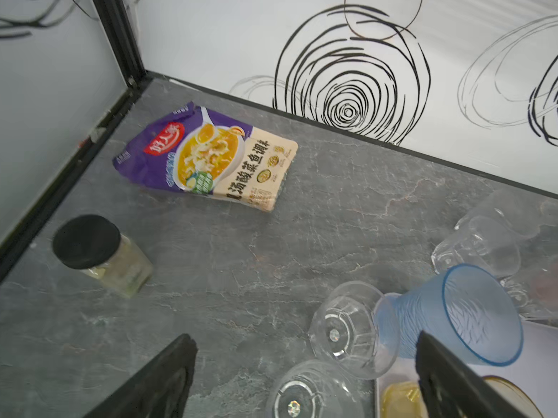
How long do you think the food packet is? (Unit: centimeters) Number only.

23.8

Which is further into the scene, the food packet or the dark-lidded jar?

food packet

